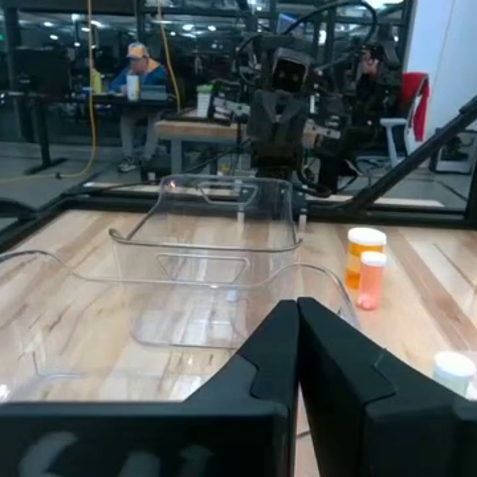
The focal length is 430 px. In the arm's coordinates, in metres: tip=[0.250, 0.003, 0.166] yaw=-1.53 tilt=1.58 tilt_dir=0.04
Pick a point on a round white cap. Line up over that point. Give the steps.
Round white cap: at (363, 236)
Spot straight below the gripper: below the picture
Gap right in the picture ≈ 0.127 m
Gap up in the picture ≈ 0.392 m
Picture right, in the arm's axes = (cos(yaw), sin(yaw)) = (cos(-1.53), sin(-1.53)) = (0.041, -0.999)
Picture up, in the arm's axes = (-sin(yaw), cos(yaw)) = (0.999, 0.041)
Move = gap right * picture right + gap up * picture up = 0.127 * (0.041, -0.999) + 0.392 * (0.999, 0.041) = (0.397, -0.111) m
Goal = tip + move = (0.250, 0.003) + (0.397, -0.111) = (0.647, -0.108) m
Length of the move = sqrt(0.397^2 + (-0.111)^2) = 0.412 m
Lined up before the move (within 0.02 m)? 0.412 >= 0.02, so no
